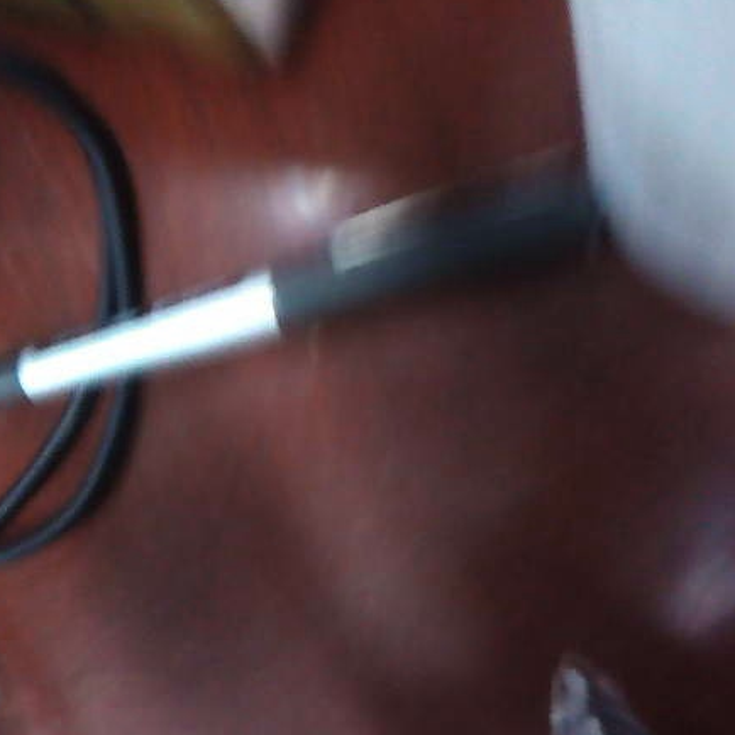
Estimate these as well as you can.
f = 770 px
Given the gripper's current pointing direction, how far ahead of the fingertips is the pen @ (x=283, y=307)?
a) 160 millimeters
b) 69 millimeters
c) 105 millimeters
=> b)
